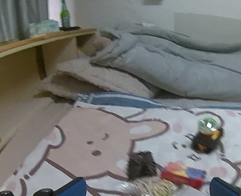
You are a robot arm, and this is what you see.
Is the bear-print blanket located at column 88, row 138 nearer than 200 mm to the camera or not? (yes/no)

No.

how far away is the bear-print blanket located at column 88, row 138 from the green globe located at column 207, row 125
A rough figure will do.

~33 cm.

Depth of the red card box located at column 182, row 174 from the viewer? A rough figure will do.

~33 cm.

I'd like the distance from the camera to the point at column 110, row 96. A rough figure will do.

~72 cm.

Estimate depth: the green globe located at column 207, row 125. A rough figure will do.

~43 cm.

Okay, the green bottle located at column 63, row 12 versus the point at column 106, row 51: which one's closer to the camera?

The point at column 106, row 51.

